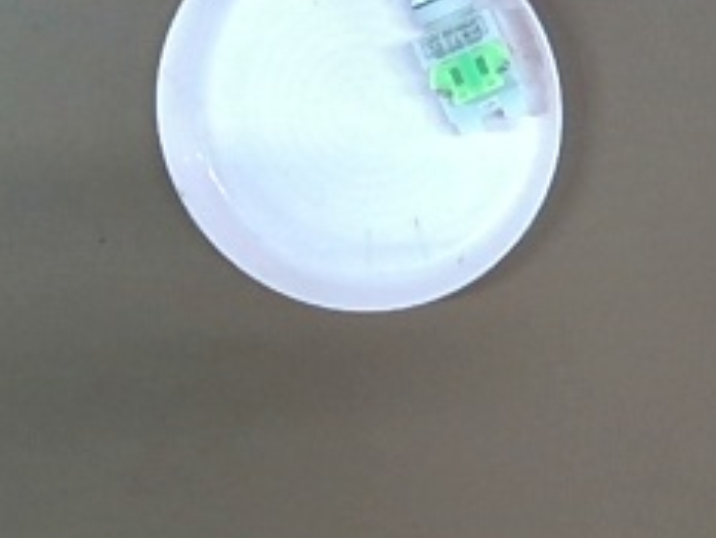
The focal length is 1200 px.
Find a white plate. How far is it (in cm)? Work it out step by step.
Pixel: (314, 158)
Edge pixels: (158, 107), (560, 107)
Size in pixels = 560 - 158 = 402 px
Physical size ≈ 18.5 cm
Distance = focal length · physical size / size in pixels = 1200 · 18.5 / 402 = 55.2 cm
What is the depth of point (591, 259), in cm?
56.4
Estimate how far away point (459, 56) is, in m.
0.517
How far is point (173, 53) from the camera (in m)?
0.541
